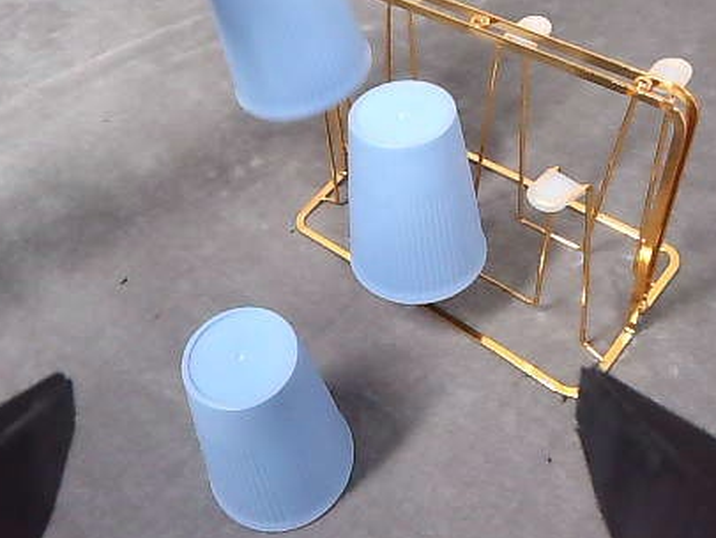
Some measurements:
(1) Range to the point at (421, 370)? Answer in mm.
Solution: I'd say 485 millimeters.
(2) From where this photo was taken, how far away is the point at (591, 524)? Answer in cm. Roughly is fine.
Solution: I'd say 42 centimeters.
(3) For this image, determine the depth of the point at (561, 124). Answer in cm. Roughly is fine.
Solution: 60 centimeters from the camera.
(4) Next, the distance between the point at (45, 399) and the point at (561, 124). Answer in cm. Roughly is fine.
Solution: It comes to 54 centimeters.
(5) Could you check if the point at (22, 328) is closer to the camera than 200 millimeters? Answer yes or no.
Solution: No
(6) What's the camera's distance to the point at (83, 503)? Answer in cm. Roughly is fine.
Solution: It's roughly 46 centimeters from the lens.
